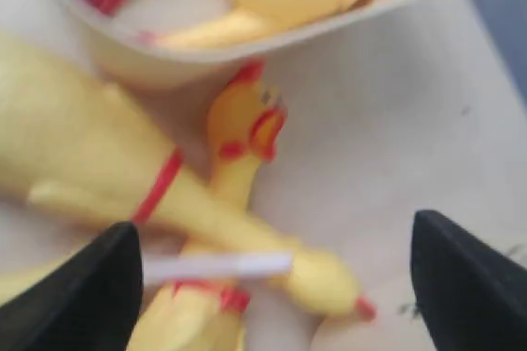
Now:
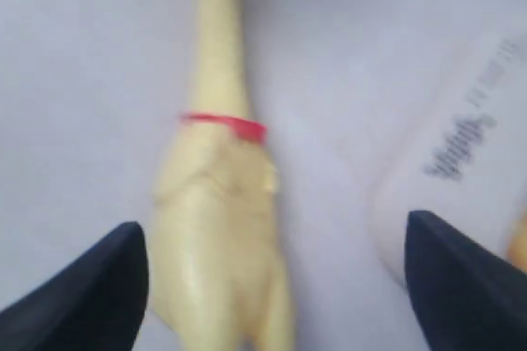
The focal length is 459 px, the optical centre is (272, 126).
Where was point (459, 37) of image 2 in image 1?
hidden
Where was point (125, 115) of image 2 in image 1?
hidden
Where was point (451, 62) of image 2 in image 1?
hidden
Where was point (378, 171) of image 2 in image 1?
out of view
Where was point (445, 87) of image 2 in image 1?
hidden
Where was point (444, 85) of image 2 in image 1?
hidden
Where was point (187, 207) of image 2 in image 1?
out of view
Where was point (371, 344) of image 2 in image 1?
out of view
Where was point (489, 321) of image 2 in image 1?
on the gripper
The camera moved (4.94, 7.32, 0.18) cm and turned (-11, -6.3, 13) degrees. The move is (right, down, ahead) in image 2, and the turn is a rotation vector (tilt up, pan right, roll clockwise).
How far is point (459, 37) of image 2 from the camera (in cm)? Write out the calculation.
In image 1: hidden, so can't triangulate
Estimated depth ≈ 36.5 cm
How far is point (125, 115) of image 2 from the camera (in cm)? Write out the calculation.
In image 1: hidden, so can't triangulate
Estimated depth ≈ 30.3 cm
